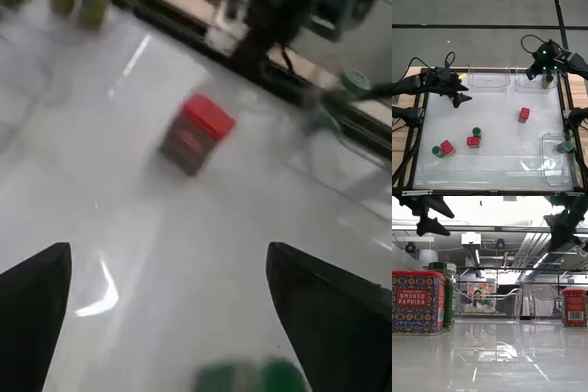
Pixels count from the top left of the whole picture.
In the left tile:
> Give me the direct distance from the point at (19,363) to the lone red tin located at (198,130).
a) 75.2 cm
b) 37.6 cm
b
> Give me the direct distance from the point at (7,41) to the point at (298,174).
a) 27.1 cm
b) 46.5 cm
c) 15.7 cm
b
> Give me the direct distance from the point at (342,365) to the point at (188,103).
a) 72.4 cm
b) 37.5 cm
b
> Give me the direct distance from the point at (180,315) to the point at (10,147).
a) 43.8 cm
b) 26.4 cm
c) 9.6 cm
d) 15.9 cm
b
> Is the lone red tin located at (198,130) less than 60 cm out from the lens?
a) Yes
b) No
a
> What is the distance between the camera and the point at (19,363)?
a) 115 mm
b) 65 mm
b
